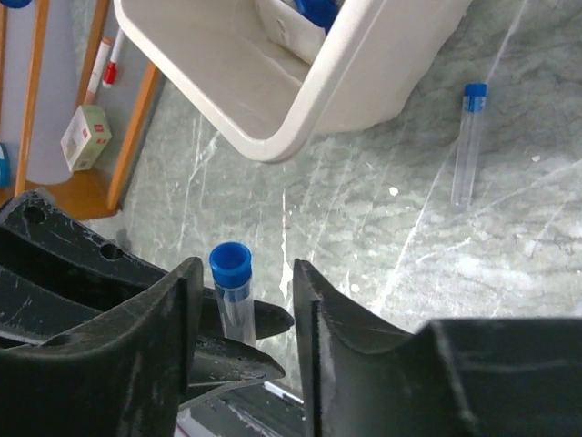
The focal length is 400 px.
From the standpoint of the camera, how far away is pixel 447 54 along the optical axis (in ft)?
0.919

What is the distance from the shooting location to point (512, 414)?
0.102 ft

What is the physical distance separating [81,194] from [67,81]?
0.191 metres

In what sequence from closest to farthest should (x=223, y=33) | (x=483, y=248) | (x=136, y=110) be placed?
(x=483, y=248) → (x=223, y=33) → (x=136, y=110)

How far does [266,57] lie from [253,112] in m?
0.119

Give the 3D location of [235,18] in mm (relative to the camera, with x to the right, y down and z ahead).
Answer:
(-49, -178, 346)

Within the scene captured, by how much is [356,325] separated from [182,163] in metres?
0.463

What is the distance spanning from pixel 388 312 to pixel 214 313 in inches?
8.49

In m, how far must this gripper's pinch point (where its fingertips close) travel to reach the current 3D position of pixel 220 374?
0.045

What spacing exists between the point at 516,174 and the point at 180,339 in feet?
0.792

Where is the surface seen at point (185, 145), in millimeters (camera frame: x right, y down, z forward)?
(-136, -94, 497)

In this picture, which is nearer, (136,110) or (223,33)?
(223,33)

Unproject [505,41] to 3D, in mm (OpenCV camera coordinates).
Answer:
(135, -112, 257)

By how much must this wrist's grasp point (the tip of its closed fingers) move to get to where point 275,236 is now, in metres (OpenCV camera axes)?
(-0.001, 0.001, 0.265)

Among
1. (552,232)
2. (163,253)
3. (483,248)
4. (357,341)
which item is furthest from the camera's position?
(163,253)

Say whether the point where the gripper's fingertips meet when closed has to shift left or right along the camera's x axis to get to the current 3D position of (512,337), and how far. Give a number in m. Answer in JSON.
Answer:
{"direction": "right", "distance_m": 0.035}

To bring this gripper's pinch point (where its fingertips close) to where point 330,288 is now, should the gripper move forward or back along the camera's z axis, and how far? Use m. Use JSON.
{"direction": "back", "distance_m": 0.040}

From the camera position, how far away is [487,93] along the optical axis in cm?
26.8

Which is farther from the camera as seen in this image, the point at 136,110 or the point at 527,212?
the point at 136,110

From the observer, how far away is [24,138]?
439mm

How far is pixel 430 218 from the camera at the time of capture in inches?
11.98

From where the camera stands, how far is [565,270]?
0.254 meters

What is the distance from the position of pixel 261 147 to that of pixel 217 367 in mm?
111

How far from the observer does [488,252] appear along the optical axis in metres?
0.281

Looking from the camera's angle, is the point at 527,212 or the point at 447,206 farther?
the point at 447,206

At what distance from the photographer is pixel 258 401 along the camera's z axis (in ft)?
1.533

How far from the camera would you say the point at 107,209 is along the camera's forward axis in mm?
619
